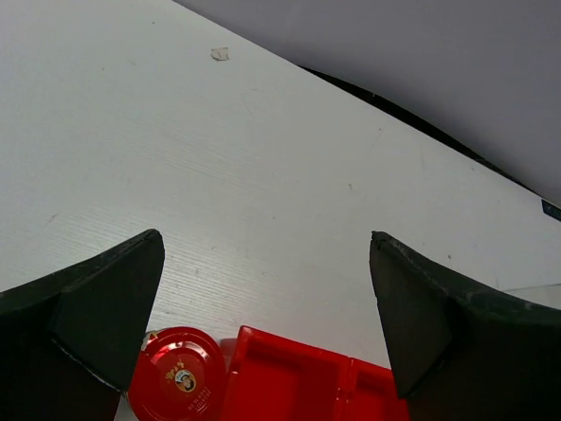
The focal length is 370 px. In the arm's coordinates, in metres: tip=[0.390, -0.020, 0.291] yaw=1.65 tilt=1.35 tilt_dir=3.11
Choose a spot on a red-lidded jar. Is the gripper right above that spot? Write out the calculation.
Red-lidded jar: pixel (179, 387)
Going straight down, the gripper lands at: (147, 316)
Offset right in the picture ≈ 0.007 m
Offset up in the picture ≈ -0.060 m
Picture right, in the arm's axes = (cos(yaw), sin(yaw)) = (cos(1.65), sin(1.65)) = (-0.079, 0.997)
Picture up, in the arm's axes = (-sin(yaw), cos(yaw)) = (-0.997, -0.079)
Move = offset right × picture right + offset up × picture up = 0.007 × (-0.079, 0.997) + (-0.060) × (-0.997, -0.079) = (0.059, 0.012) m
New position = tip + move = (0.390, -0.020) + (0.059, 0.012) = (0.449, -0.008) m
Length of the move = √(0.059² + 0.012²) = 0.060 m
Lined up (within 0.02 m)? 0.060 ≥ 0.02, so no
